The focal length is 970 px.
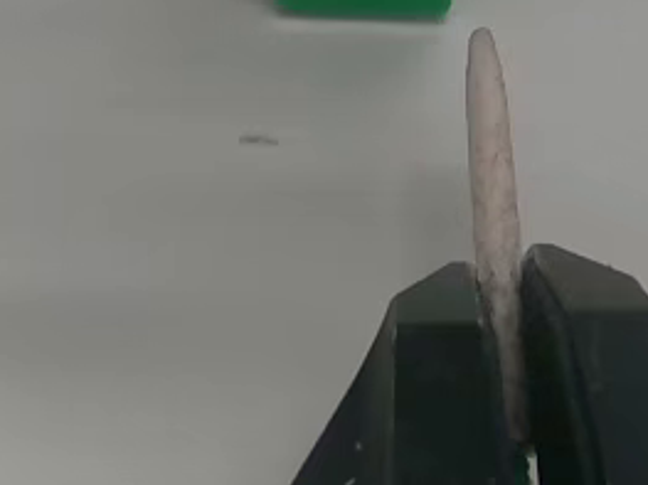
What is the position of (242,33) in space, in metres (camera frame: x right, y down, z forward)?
(-0.013, -0.033, 0.156)

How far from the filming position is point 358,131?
14.5 cm

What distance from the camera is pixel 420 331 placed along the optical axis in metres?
0.079

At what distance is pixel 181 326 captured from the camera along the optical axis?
128mm

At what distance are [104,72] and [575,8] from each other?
0.249ft

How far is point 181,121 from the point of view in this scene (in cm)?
14.6

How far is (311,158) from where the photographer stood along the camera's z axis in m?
0.142

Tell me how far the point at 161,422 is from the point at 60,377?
0.015 metres

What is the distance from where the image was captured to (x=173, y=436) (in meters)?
0.120

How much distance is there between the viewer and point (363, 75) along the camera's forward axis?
150 millimetres

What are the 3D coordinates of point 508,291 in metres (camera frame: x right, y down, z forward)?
(0.018, 0.005, 0.095)

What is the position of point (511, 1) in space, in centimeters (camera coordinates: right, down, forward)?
(3.1, -4.0, 15.8)

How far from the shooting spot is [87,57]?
15.4 centimetres

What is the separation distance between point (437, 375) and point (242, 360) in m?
0.055

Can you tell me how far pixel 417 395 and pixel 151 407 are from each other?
0.191ft

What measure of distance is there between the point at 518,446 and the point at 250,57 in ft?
0.284

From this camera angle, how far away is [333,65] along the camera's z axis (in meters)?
0.152

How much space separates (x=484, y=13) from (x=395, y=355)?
95 millimetres
